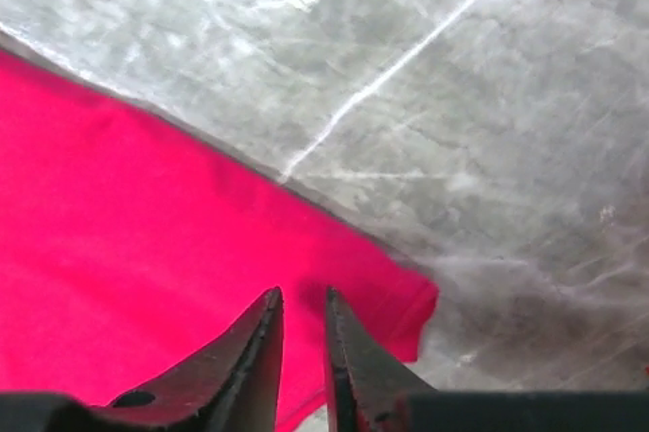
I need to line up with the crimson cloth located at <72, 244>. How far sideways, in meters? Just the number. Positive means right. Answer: -0.085
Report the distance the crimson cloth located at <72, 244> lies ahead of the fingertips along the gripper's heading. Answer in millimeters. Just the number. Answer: 38
